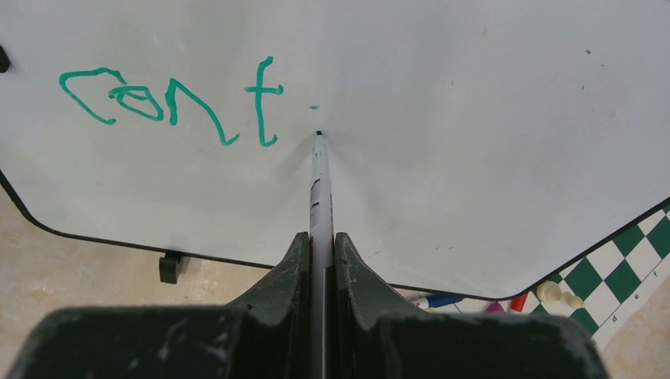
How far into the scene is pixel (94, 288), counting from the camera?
About 28.7 cm.
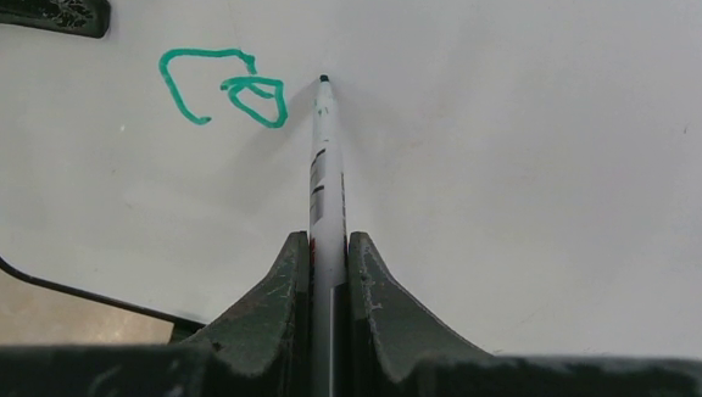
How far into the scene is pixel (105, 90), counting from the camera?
About 18.7 cm.
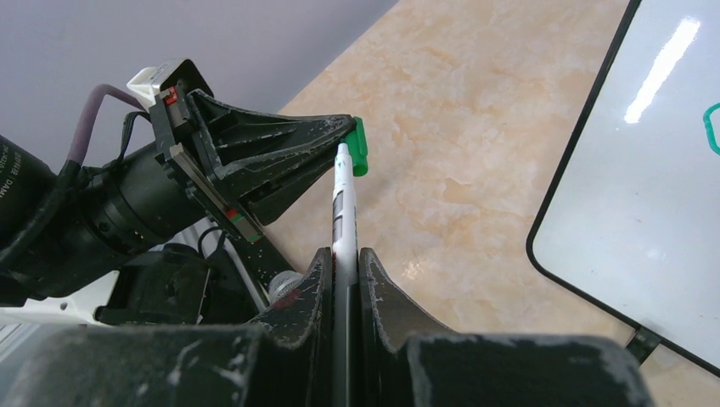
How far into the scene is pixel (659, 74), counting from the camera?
About 22.0 cm.
